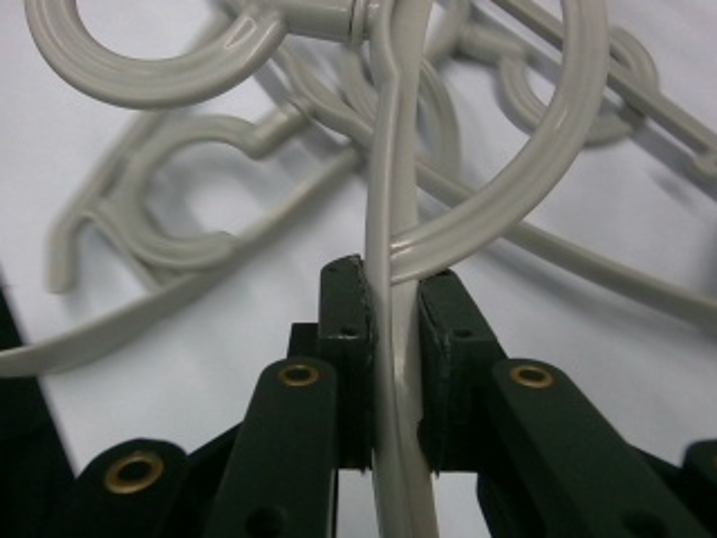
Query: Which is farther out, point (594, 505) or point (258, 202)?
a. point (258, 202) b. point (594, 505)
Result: a
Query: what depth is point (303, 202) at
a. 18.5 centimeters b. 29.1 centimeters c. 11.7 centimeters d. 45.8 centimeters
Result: a
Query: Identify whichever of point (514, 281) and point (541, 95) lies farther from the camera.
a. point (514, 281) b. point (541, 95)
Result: b
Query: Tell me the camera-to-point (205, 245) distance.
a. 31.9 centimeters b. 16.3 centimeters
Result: b
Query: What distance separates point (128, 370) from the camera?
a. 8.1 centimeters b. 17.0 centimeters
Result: b
